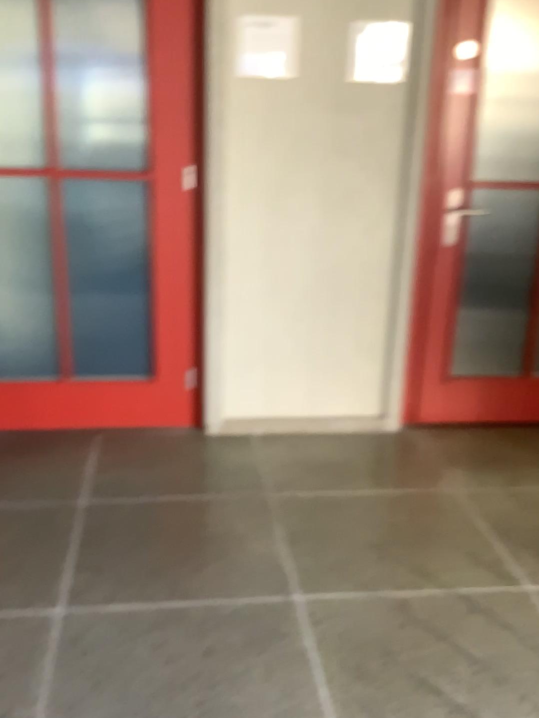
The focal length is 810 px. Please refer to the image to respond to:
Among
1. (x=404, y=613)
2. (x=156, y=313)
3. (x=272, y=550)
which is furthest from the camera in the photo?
(x=156, y=313)

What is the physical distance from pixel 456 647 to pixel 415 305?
1.79m

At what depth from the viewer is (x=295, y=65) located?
325cm

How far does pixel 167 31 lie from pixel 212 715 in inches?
98.3

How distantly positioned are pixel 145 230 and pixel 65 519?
126 cm

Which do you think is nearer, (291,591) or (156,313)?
(291,591)

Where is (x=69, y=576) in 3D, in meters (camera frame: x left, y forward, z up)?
(0.62, 2.49, -0.67)

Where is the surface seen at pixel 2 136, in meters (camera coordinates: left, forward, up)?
(1.25, 3.88, 1.04)

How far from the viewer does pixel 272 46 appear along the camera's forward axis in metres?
3.22

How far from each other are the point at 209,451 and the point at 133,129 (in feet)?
4.45

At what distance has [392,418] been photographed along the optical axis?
3.76 metres

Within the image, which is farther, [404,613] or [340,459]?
[340,459]

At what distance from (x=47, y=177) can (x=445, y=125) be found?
1.66 meters

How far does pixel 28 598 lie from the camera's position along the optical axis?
2375 mm

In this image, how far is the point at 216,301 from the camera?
3478mm

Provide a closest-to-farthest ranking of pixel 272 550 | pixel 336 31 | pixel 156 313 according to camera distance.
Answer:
1. pixel 272 550
2. pixel 336 31
3. pixel 156 313

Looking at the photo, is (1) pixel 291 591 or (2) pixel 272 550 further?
(2) pixel 272 550

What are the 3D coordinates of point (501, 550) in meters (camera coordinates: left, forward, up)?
(-0.79, 2.73, -0.65)

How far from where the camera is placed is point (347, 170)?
339cm

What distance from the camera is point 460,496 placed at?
10.2ft

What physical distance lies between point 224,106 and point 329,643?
210cm

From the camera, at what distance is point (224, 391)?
3600mm

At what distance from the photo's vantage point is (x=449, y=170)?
352 centimetres
